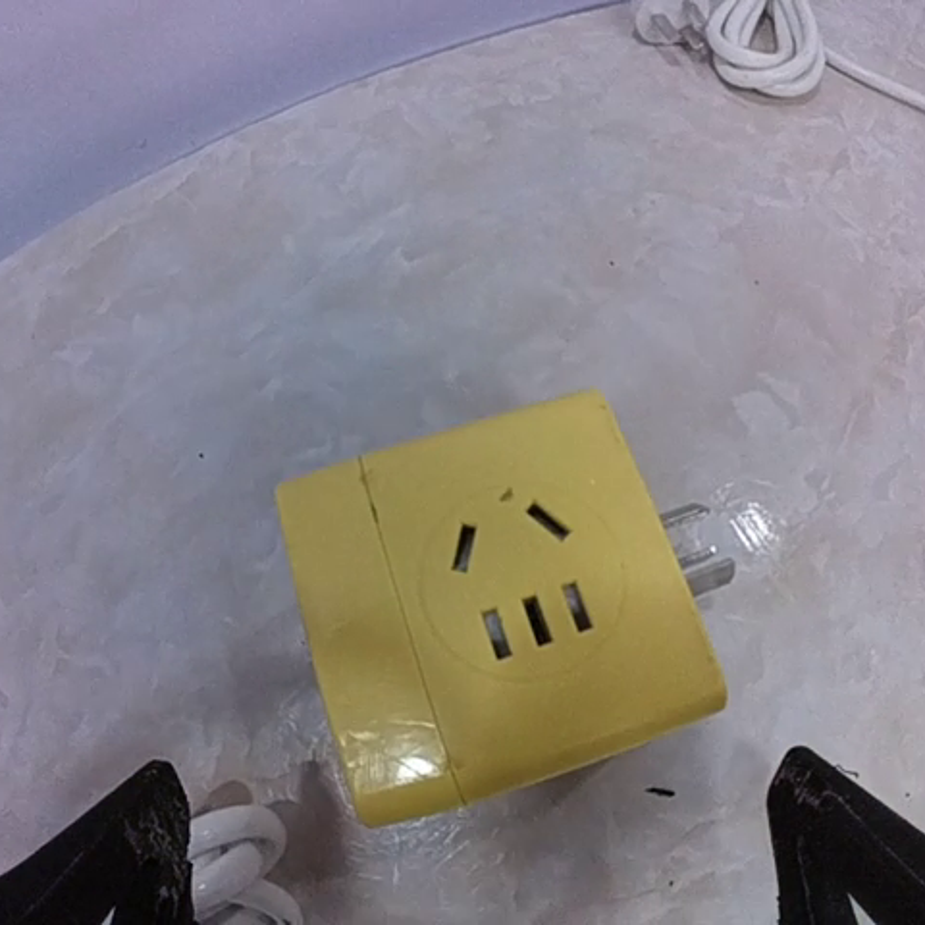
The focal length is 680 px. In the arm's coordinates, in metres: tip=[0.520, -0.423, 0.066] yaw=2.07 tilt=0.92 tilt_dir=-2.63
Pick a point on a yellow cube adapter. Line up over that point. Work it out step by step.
Yellow cube adapter: pixel (507, 634)
Going straight down, the gripper lands at: (476, 800)
Gap right in the picture ≈ 0.005 m
Gap up in the picture ≈ 0.024 m
Picture right, in the arm's axes = (cos(yaw), sin(yaw)) = (cos(2.07), sin(2.07)) = (-0.479, 0.878)
Picture up, in the arm's axes = (-sin(yaw), cos(yaw)) = (-0.878, -0.479)
Move = gap right × picture right + gap up × picture up = 0.005 × (-0.479, 0.878) + 0.024 × (-0.878, -0.479) = (-0.023, -0.007) m
New position = tip + move = (0.520, -0.423) + (-0.023, -0.007) = (0.497, -0.430) m
Length of the move = √((-0.023)² + (-0.007)²) = 0.024 m
Lined up before moving (within 0.02 m)? 0.024 ≥ 0.02, so no
